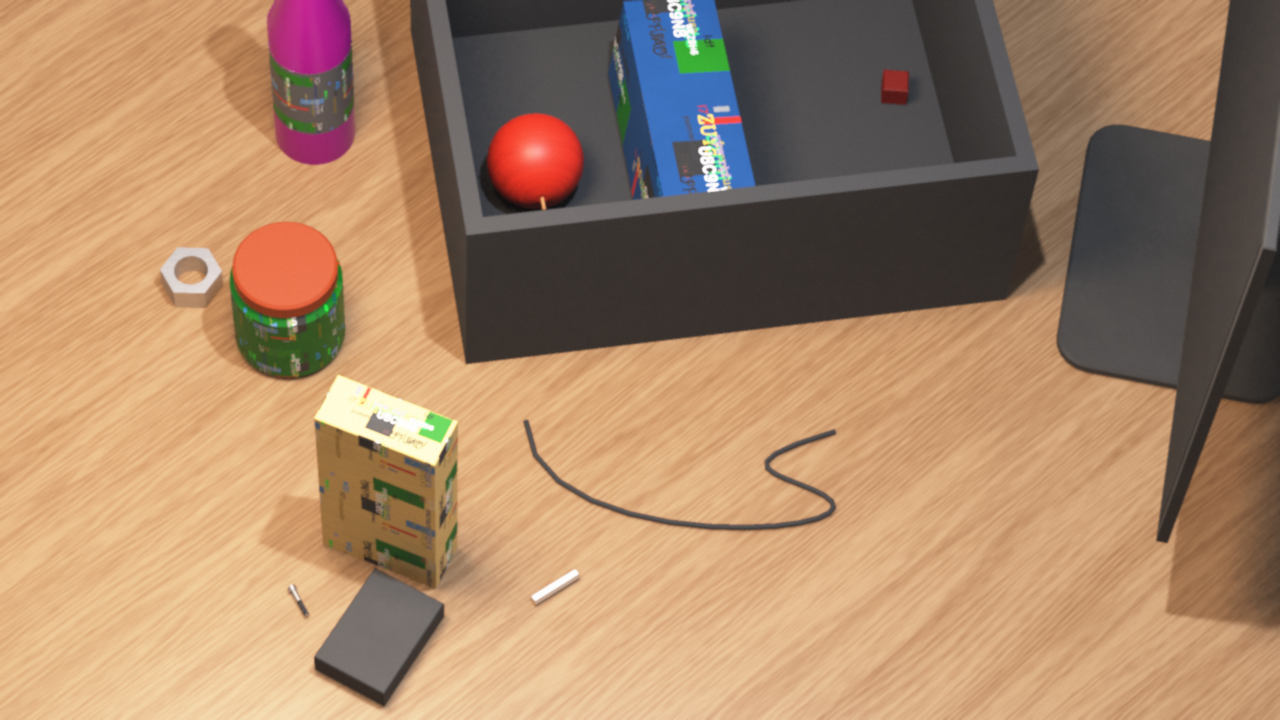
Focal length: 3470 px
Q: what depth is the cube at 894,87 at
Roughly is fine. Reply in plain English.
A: 2.6 metres, roughly.
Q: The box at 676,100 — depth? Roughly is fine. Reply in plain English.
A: It's 2.5 metres away.
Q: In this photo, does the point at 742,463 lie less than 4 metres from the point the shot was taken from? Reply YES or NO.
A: YES.
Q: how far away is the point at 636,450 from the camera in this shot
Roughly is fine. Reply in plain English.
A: Depth: 2.5 metres.
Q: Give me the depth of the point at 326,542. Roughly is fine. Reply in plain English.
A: I'd estimate 2.4 metres.
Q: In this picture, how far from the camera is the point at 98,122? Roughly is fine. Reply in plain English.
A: 2.6 metres, roughly.
